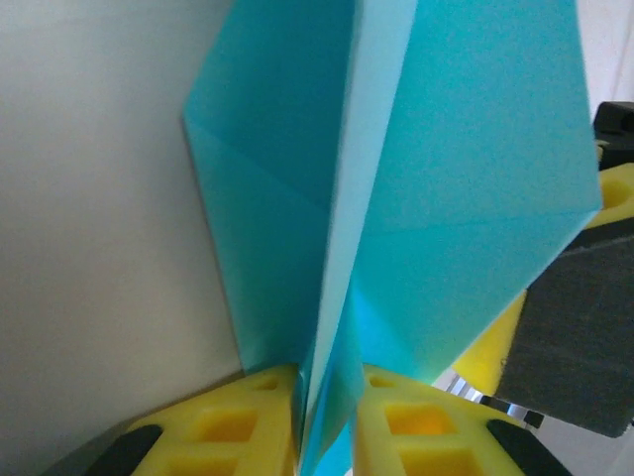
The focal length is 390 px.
the folded layers at (396, 178) vertical offset from gripper line, gripper frame: Up: 0.051 meters.
end effector lateral offset to the folded layers at (396, 178): Right: 0.013 meters.
